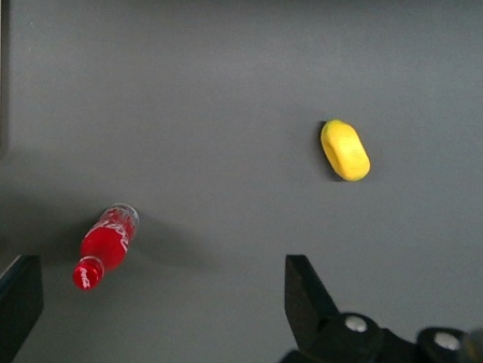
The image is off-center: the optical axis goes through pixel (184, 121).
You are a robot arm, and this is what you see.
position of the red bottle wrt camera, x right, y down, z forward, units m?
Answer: [-0.091, 0.140, 0.464]
